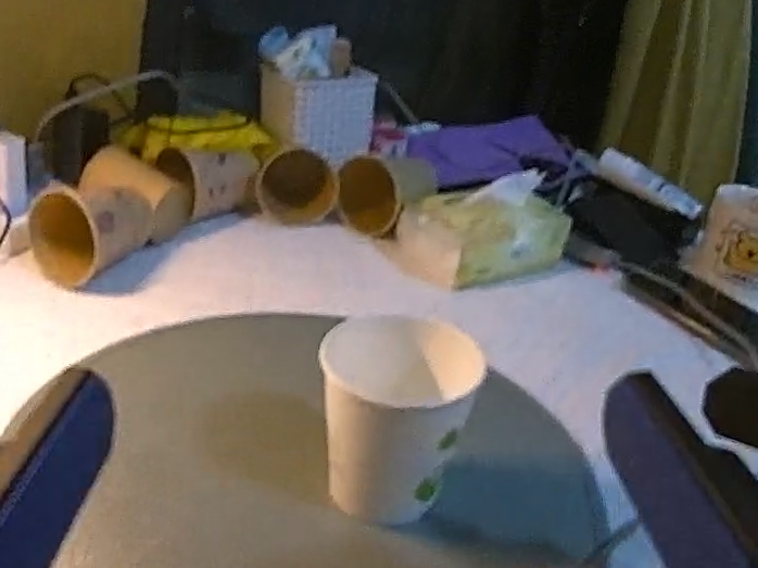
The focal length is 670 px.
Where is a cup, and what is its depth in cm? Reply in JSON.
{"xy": [402, 378], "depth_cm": 31.6}
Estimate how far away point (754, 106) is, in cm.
110.4
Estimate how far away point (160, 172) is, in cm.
57.5
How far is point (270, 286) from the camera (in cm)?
49.8
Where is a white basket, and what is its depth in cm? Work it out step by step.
Location: (330, 118)
Opposite edges: (261, 114), (372, 118)
Size in the image = √((372 − 261)² + (118 − 114)²) = 111 px
Actual size ≈ 11.9 cm
Distance from the camera = focal length × actual size ÷ size in the image = 670 × 11.9 ÷ 111 = 71.8 cm
